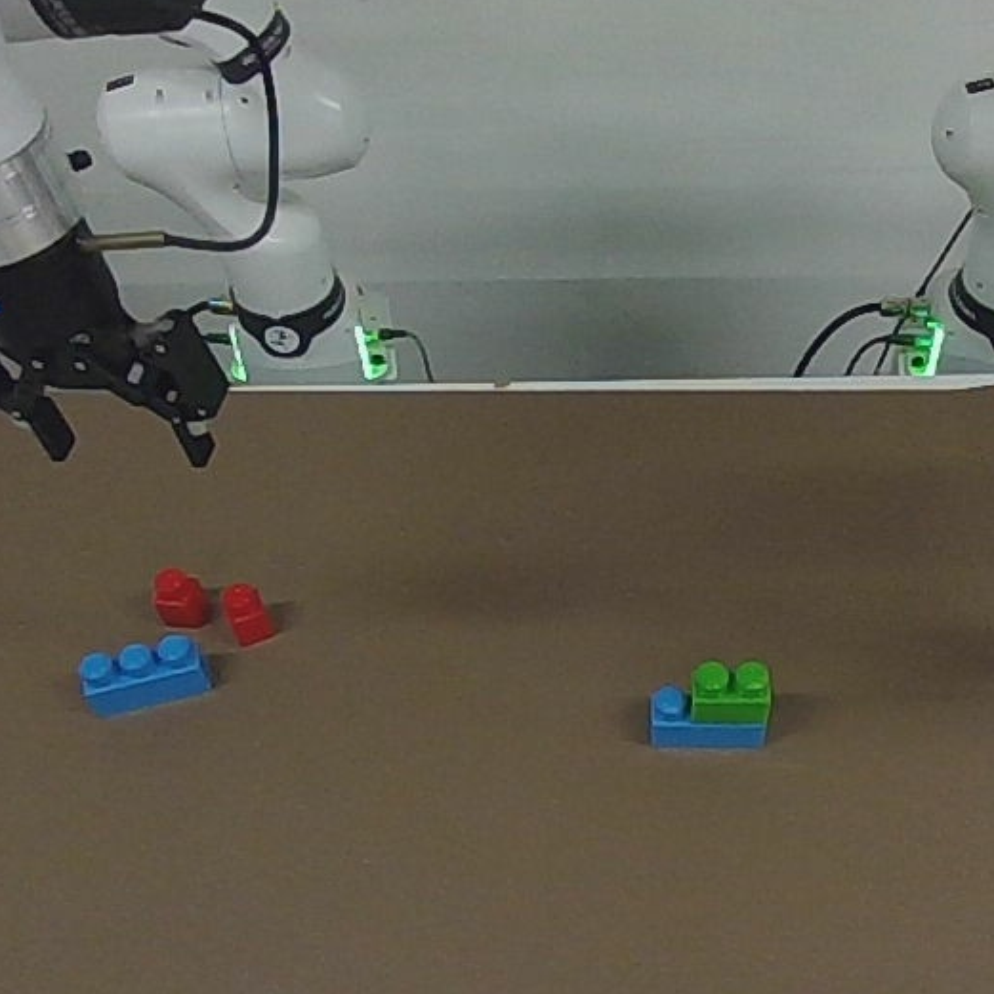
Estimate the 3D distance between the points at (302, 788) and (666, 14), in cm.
115.3
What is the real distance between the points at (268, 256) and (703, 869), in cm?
77.1
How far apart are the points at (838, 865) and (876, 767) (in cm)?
9.6
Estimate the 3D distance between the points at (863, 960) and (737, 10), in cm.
125.6
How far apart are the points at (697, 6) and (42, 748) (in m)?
1.221
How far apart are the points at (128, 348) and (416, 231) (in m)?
1.263
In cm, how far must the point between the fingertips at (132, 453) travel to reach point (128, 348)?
10.3
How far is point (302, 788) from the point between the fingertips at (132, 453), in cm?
34.4
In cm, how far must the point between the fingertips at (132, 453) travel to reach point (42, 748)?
38.3
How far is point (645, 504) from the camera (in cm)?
115.3
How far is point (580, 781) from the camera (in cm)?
97.2
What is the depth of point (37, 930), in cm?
89.5
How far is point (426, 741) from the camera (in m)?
0.992
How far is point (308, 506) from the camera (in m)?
1.140
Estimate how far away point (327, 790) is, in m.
0.965
